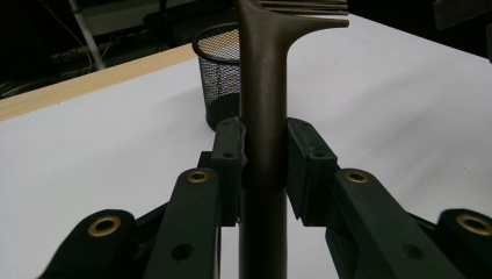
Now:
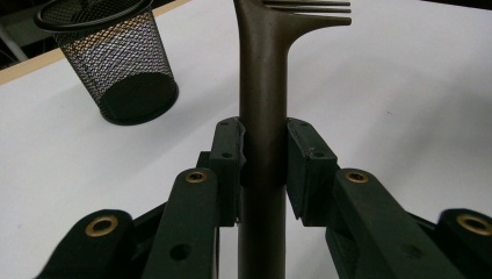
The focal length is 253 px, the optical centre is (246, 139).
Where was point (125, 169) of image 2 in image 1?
hidden
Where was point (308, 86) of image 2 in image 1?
[387, 129]
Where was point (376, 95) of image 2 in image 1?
[451, 149]
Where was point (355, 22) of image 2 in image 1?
[430, 74]
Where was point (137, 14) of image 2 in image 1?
hidden
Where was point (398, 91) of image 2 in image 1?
[473, 148]
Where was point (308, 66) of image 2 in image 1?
[386, 110]
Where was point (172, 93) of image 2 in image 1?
hidden
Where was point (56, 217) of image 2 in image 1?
hidden
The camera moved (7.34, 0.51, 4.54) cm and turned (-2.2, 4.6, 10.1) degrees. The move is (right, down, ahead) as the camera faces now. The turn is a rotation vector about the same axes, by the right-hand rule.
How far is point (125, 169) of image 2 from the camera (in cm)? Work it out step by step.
Same point in image 1: hidden, so can't triangulate
Depth by eye ~ 20.9 cm
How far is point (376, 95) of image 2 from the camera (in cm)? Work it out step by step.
Same point in image 1: (451, 149)
Lens distortion: small
With the camera's turn undone = (451, 149) rotated by (2.2, -4.6, -10.1) degrees = (418, 107)
Parallax in x = 418 - 376 = 42 px
Pixels from centre = 418 - 246 = 172 px
Depth = (focal length * move right - pixels from centre * move ahead) / parallax = (253 * 7.34 - 172 * 4.54) / 42 = (1857.02 - 780.88) / 42 = 1076.14 / 42 = 25.6 cm
